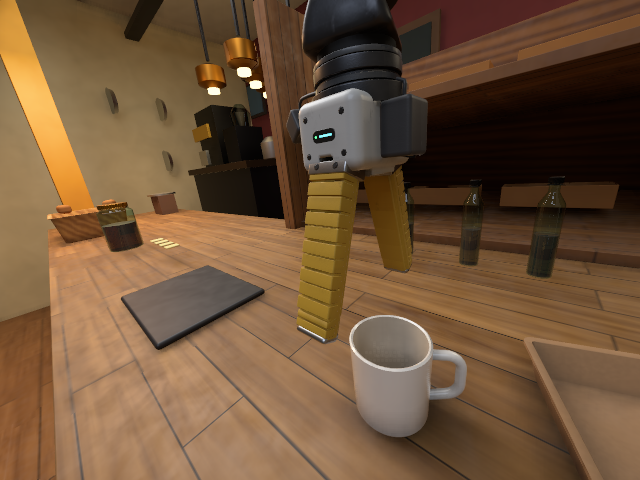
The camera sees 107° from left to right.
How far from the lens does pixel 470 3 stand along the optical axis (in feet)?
7.08

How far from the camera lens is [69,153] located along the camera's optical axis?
6.470 feet

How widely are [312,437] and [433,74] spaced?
196.7cm

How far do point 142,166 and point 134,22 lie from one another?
1.68 m

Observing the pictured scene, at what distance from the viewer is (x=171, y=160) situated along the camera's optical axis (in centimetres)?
349.5

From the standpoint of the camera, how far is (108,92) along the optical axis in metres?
2.96

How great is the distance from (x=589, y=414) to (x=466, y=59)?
1.81m

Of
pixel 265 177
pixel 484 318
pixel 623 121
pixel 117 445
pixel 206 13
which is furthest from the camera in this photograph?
pixel 206 13

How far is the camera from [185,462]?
25.6 cm

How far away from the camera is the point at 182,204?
3880 millimetres

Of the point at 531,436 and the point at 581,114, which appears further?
the point at 581,114

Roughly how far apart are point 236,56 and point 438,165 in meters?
1.74

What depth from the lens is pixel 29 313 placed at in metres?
2.77

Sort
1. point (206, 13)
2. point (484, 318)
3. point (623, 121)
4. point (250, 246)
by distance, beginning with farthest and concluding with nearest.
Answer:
1. point (206, 13)
2. point (623, 121)
3. point (250, 246)
4. point (484, 318)

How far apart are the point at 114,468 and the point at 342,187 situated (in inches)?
15.03

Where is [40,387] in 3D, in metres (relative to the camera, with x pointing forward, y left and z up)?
(1.682, 1.979, -1.045)

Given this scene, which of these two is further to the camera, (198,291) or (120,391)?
(198,291)

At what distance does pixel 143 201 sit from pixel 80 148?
2.862ft

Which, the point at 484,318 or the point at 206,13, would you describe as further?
the point at 206,13

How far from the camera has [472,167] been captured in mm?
1548

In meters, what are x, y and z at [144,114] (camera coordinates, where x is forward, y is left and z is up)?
(3.372, 2.492, 1.782)

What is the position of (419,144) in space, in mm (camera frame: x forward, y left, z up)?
(160, -67, 64)

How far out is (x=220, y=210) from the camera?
307.9 centimetres
